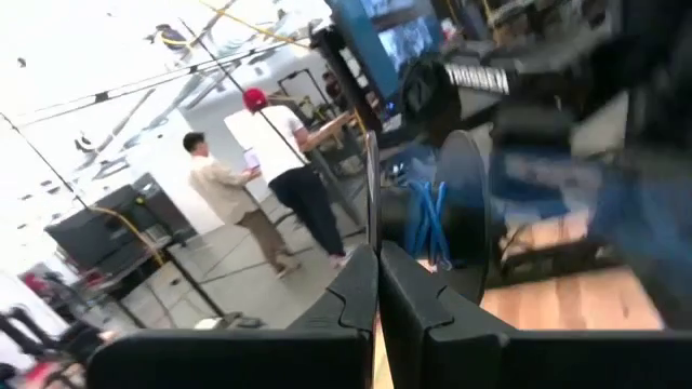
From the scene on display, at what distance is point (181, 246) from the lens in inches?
108.27

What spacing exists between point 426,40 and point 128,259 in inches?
92.08

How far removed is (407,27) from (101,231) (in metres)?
2.304

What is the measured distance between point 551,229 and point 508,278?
154 mm

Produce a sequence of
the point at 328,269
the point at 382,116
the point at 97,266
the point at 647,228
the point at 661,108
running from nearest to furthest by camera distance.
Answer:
the point at 647,228
the point at 661,108
the point at 382,116
the point at 97,266
the point at 328,269

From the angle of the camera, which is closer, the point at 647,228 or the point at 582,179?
the point at 647,228

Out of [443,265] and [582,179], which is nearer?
[443,265]

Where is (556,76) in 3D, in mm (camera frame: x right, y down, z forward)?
(154, -90, 257)

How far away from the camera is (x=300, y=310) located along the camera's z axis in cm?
263.7

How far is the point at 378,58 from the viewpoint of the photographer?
920mm

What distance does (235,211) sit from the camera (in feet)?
10.174

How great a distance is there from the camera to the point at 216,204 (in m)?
3.038

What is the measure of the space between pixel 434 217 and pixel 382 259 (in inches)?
2.01

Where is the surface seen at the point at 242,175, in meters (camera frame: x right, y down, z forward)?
(-0.934, -0.196, 3.084)

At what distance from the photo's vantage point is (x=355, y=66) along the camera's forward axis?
3.296 feet

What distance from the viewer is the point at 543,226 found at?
73.2 centimetres

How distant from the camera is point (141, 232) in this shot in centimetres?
245.1

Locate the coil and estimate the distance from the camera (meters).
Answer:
[460, 211], 0.135 meters
